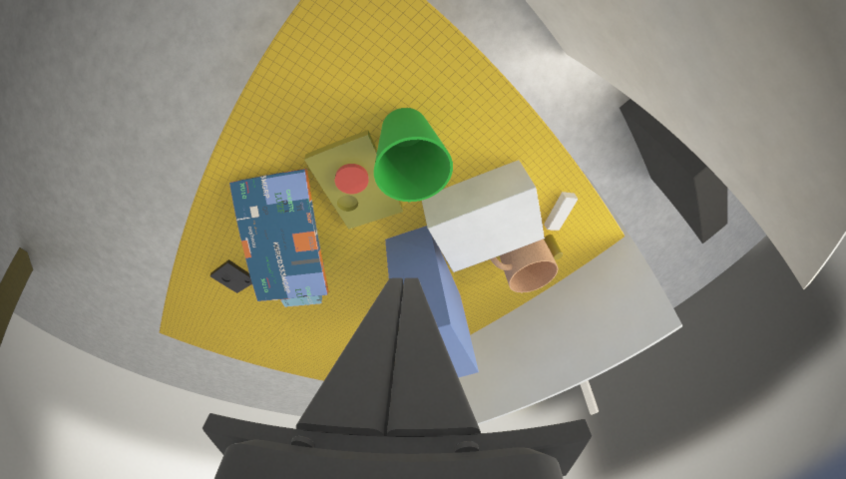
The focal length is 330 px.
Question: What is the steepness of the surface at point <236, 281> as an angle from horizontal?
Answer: roughly 0°

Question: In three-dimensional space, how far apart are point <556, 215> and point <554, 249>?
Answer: roughly 73 millimetres

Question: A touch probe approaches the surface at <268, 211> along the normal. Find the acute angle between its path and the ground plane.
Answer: roughly 60°

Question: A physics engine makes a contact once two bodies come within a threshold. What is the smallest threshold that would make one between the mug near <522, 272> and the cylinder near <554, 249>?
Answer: roughly 9 millimetres

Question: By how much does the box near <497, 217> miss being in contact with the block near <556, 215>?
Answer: roughly 43 millimetres

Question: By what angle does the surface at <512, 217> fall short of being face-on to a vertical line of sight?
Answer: roughly 0°

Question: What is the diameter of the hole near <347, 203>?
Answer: roughly 31 millimetres

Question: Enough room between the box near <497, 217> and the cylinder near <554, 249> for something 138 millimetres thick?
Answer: no

